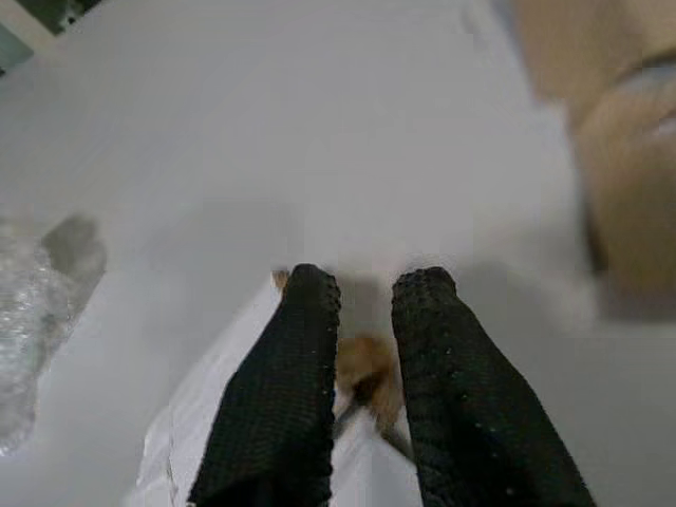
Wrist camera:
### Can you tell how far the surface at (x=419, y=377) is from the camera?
7.6 centimetres

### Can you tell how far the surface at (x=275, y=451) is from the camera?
5.5 centimetres

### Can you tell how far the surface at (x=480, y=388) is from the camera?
6.1 centimetres

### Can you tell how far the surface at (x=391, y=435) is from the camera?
11.2 centimetres

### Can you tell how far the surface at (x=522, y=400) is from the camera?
6.0 centimetres

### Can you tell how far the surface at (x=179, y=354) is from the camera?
18.3 centimetres

